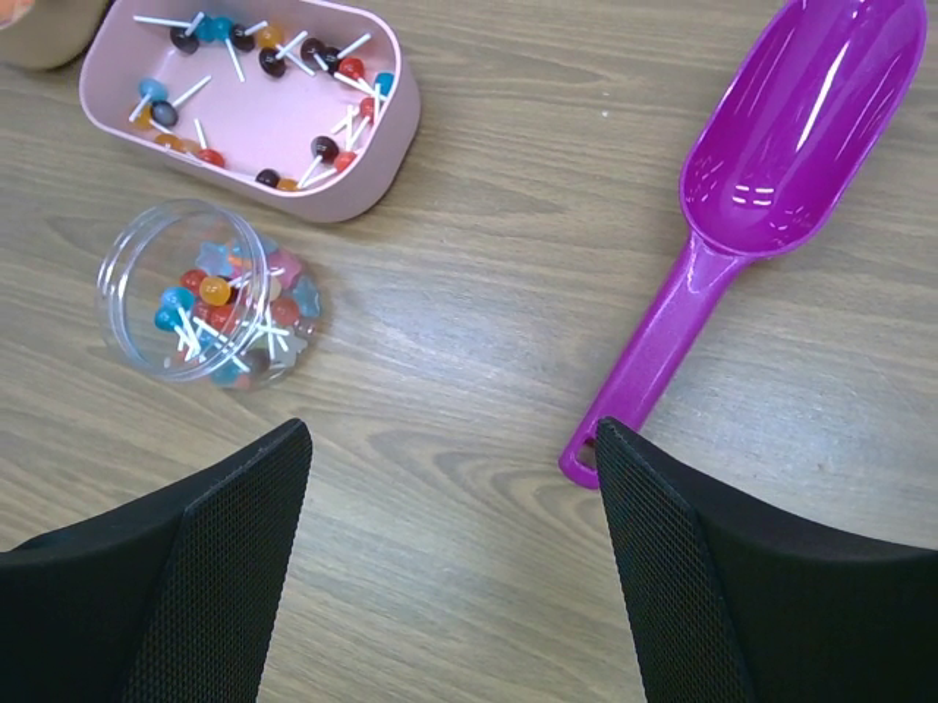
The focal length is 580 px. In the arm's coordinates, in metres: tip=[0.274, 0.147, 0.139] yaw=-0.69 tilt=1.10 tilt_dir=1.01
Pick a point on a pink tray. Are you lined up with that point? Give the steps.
Pink tray: at (386, 154)
Going straight down, the gripper lands at: (524, 450)
Error right in the image: about -0.060 m
Error up in the image: about 0.145 m
Image right, in the arm's axes = (cos(yaw), sin(yaw)) = (cos(-0.69), sin(-0.69)) = (0.771, -0.637)
Image up, in the arm's axes = (-sin(yaw), cos(yaw)) = (0.637, 0.771)
Move = error right * image right + error up * image up = -0.060 * (0.771, -0.637) + 0.145 * (0.637, 0.771) = (0.046, 0.150) m
Goal = tip + move = (0.274, 0.147) + (0.046, 0.150) = (0.320, 0.297) m
Length of the move = sqrt(0.046^2 + 0.150^2) = 0.157 m
Lined up (within 0.02 m)? 0.157 >= 0.02, so no
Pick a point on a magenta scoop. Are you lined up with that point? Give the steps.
Magenta scoop: at (778, 145)
Going straight down, the gripper lands at: (524, 450)
Error right in the image: about 0.114 m
Error up in the image: about 0.119 m
Image right, in the arm's axes = (cos(yaw), sin(yaw)) = (cos(-0.69), sin(-0.69)) = (0.771, -0.637)
Image up, in the arm's axes = (-sin(yaw), cos(yaw)) = (0.637, 0.771)
Move = error right * image right + error up * image up = 0.114 * (0.771, -0.637) + 0.119 * (0.637, 0.771) = (0.164, 0.019) m
Goal = tip + move = (0.274, 0.147) + (0.164, 0.019) = (0.438, 0.166) m
Length of the move = sqrt(0.164^2 + 0.019^2) = 0.165 m
Lined up (within 0.02 m)? 0.165 >= 0.02, so no
